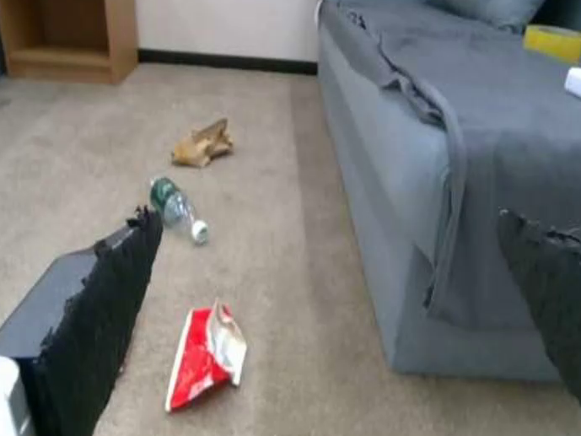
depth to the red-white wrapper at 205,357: 59.6 cm
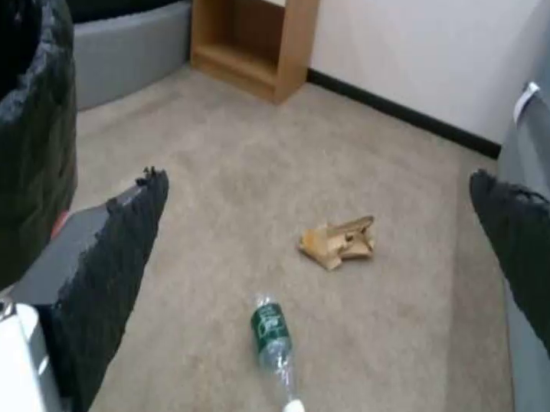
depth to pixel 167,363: 61.4 cm
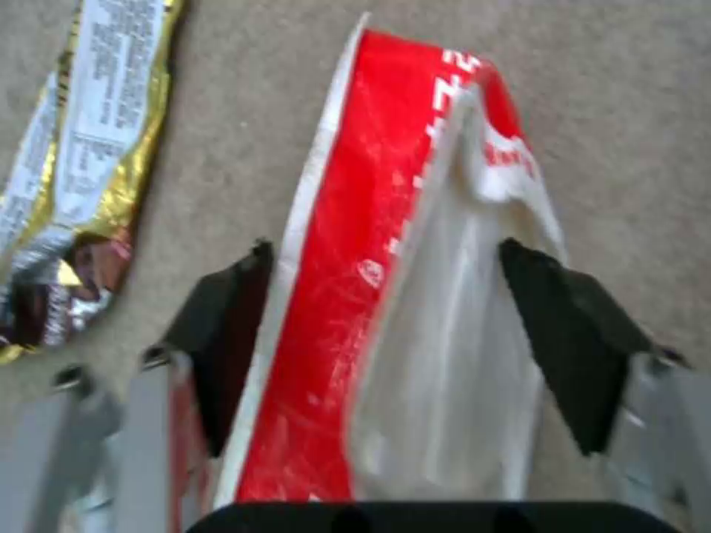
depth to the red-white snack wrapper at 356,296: 13.0 cm
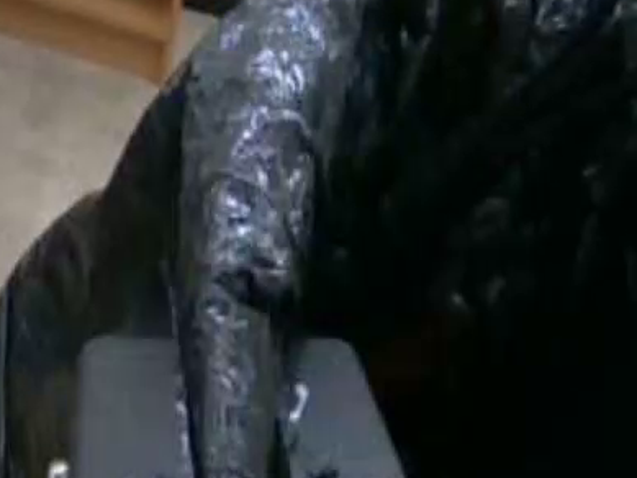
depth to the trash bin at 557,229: 22.3 cm
